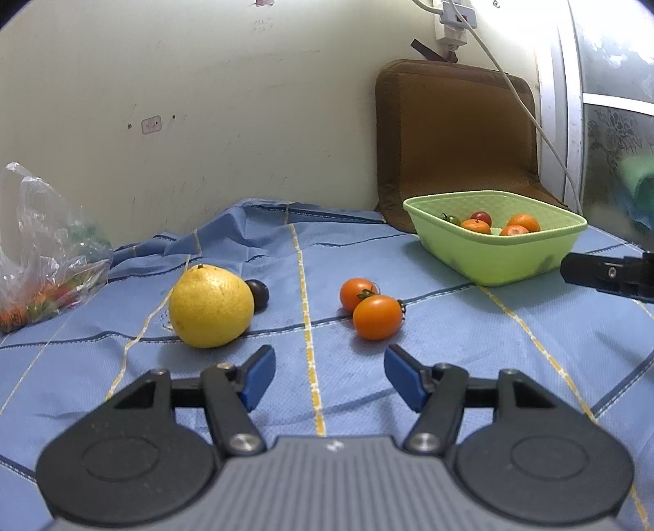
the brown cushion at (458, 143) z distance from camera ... 46 cm
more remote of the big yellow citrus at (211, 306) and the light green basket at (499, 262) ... the light green basket
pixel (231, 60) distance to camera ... 35 cm
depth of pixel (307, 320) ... 24 cm
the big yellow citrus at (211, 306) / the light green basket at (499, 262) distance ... 23 cm
